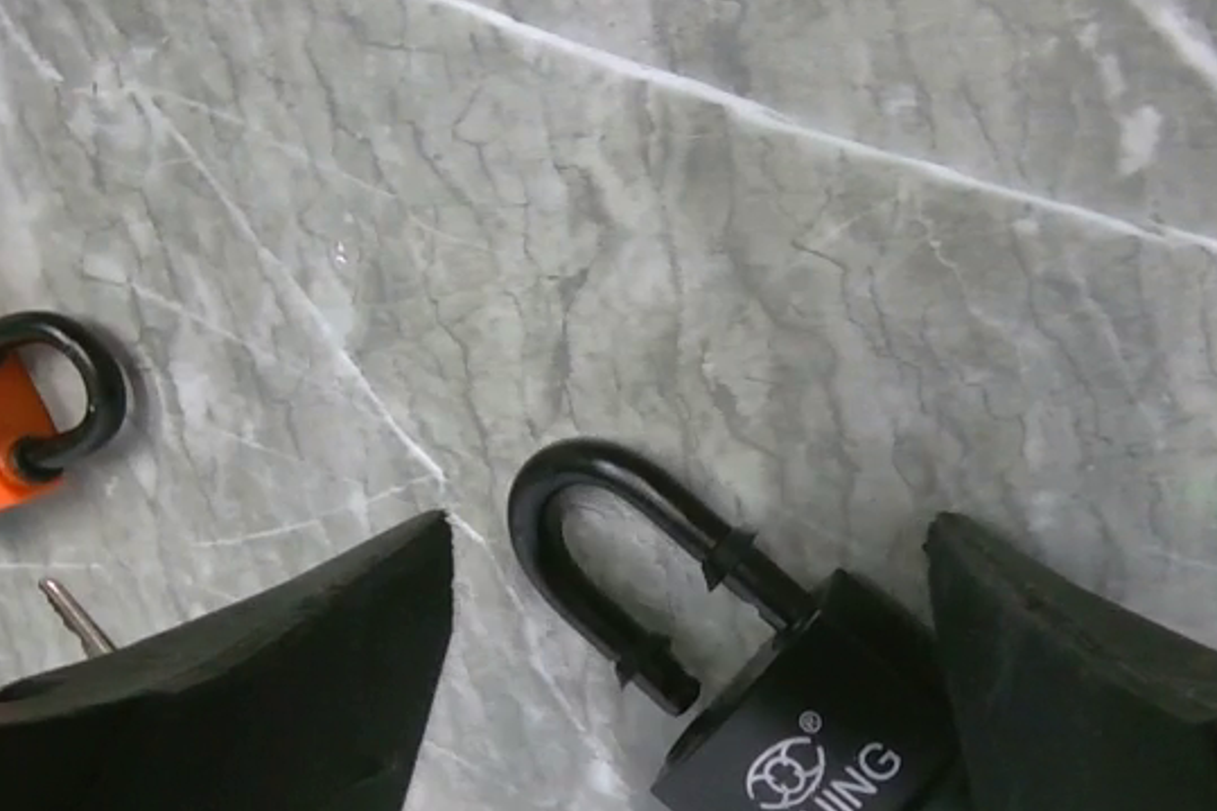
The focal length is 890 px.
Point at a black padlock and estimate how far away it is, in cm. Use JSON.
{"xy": [822, 775], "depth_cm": 14.1}
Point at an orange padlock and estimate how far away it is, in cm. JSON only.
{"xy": [30, 455], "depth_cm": 18.8}
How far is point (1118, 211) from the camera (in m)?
0.128
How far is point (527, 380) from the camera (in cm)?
16.2
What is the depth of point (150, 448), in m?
0.193
